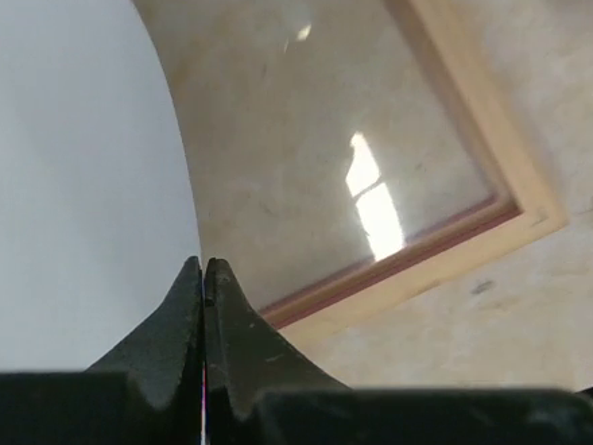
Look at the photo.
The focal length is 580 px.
So how far away from us is the surface at (573, 53) in this picture in meters? Just the number. Answer: 0.282
Would you say the surface at (456, 223) sits under 0.7 m away from the camera? Reply YES or NO. Answer: YES.
distance from camera to the surface at (471, 92) in meters? Just the number. Answer: 0.269
